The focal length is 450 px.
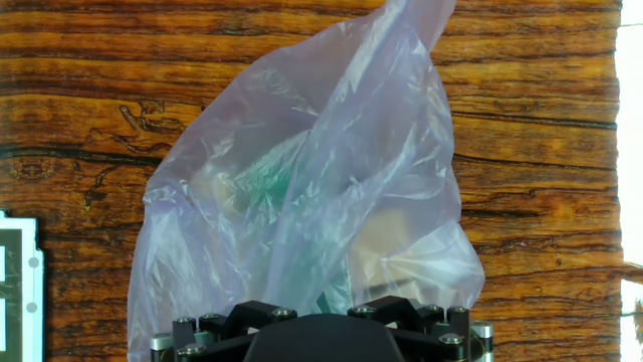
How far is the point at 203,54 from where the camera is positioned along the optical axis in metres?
0.43

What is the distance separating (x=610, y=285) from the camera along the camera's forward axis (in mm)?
442

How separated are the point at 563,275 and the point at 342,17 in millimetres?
326

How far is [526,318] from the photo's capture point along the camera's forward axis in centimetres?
44.0

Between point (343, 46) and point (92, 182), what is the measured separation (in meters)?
0.27

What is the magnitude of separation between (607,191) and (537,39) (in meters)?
0.16

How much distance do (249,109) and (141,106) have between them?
0.471 ft

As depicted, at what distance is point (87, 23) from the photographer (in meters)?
0.43

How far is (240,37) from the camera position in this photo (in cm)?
43.1

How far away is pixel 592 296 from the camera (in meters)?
0.44

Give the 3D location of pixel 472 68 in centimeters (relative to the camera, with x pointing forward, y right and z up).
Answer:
(43.6, 14.1, 11.3)

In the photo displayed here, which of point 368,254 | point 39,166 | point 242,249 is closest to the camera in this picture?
point 242,249

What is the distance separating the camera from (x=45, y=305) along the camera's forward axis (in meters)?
0.43

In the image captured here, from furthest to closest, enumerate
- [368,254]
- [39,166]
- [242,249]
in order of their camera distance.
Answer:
1. [39,166]
2. [368,254]
3. [242,249]

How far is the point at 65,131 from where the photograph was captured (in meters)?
0.43

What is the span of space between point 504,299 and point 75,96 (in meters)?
0.45

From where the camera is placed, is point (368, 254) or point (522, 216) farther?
point (522, 216)

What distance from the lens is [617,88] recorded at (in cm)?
43.9

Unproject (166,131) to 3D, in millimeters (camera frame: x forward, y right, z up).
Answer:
(431, -151, 53)

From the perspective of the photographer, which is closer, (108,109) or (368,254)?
(368,254)

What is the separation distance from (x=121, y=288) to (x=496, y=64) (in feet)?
1.37

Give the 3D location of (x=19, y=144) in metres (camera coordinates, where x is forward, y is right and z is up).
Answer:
(0.429, -0.288, 0.041)

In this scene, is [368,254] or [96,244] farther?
[96,244]
